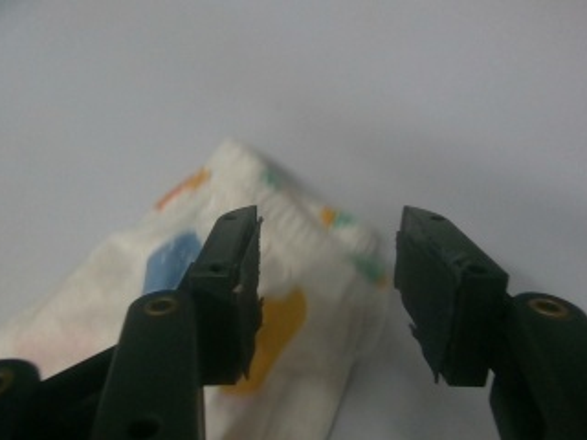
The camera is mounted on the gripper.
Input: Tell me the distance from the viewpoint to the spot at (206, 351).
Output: around 3.0 inches
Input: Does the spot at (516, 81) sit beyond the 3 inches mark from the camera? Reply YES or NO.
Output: YES
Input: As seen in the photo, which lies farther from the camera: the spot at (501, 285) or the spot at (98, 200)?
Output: the spot at (98, 200)
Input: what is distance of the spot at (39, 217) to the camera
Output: around 7.6 inches
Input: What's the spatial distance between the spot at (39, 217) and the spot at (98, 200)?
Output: around 1.2 inches
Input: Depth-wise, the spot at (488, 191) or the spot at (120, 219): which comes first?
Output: the spot at (488, 191)
